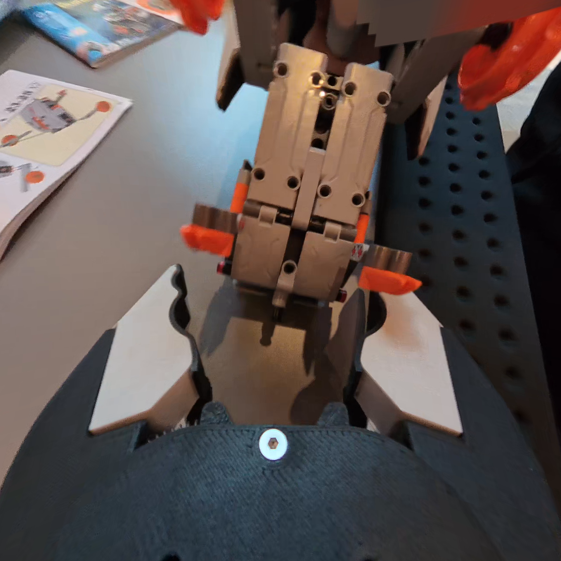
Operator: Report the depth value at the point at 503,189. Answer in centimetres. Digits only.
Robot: 18.2
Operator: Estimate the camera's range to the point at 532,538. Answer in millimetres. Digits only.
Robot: 41
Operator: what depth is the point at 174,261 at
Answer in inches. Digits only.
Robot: 6.6
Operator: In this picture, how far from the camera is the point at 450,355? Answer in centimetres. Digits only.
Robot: 7.4
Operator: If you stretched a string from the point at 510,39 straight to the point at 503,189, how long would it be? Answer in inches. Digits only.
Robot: 5.6
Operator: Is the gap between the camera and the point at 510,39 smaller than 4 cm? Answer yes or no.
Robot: No.
